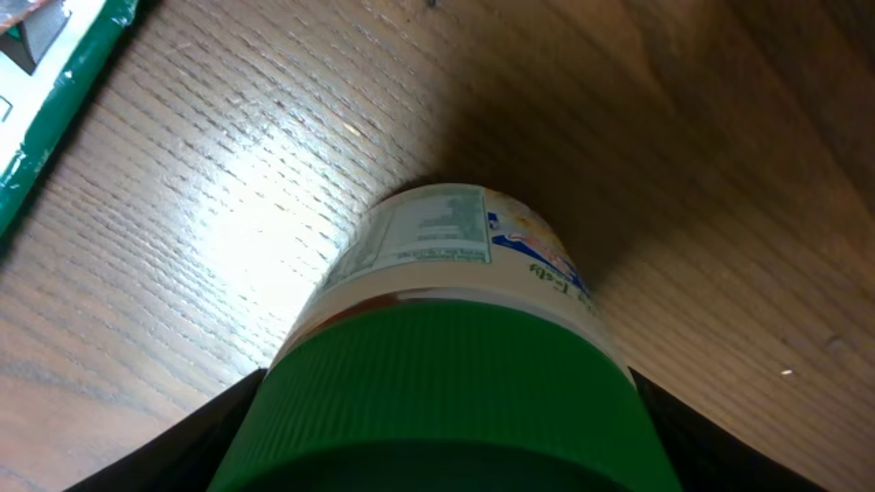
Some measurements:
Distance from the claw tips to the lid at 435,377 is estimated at 0.041 m.
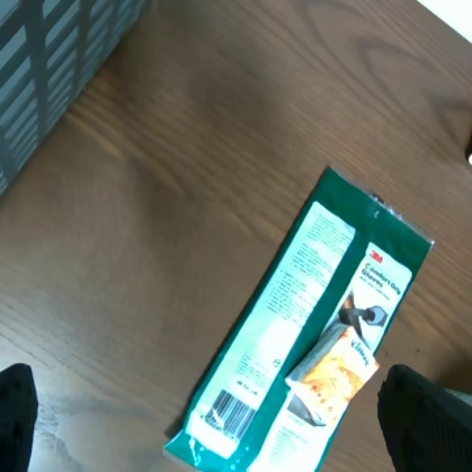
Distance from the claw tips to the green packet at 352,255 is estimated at 0.349 m.
